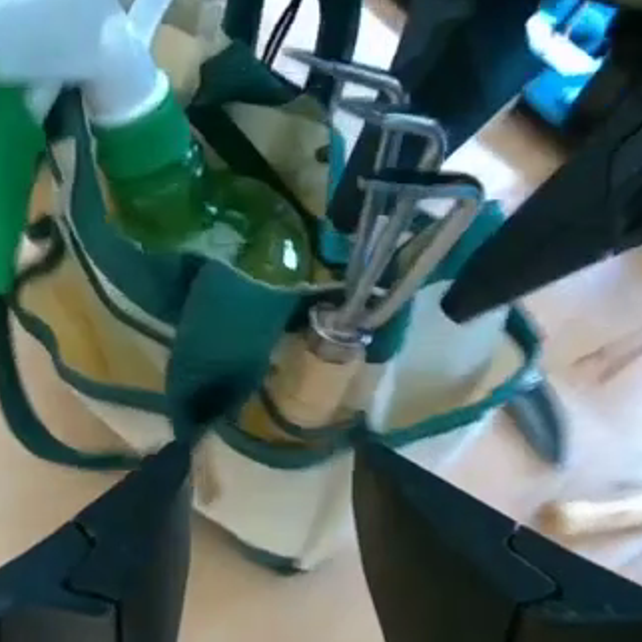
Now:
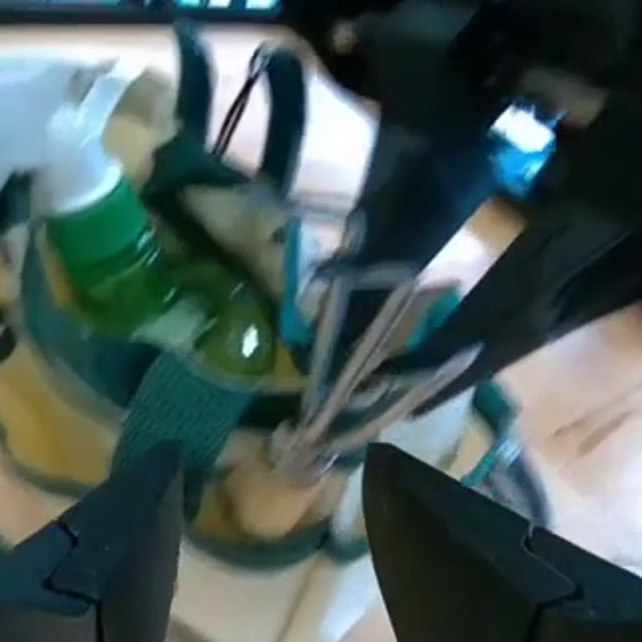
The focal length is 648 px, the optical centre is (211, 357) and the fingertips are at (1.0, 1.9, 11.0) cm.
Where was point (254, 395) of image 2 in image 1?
[296, 305]
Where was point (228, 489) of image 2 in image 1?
[269, 391]
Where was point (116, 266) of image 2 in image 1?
[162, 180]
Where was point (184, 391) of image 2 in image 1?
[226, 306]
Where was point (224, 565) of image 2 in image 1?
[260, 464]
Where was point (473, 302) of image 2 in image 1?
[526, 213]
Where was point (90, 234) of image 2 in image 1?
[137, 148]
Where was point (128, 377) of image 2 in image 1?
[172, 292]
